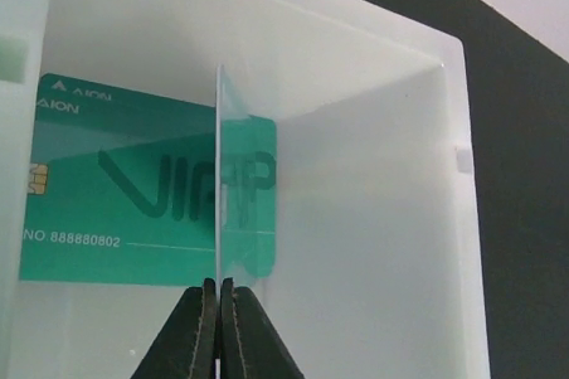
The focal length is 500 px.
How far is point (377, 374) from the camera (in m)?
0.13
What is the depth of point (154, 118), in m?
0.16
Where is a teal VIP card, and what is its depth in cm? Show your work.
Pixel: (120, 199)
Opposite edges: (117, 282), (124, 89)
Size in pixels = √((124 - 117)² + (282 - 89)²) = 193 px
Real size ≈ 5.8 cm
Depth = focal length · real size / size in pixels = 500 · 5.8 / 193 = 15.0 cm
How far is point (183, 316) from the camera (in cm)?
7.6
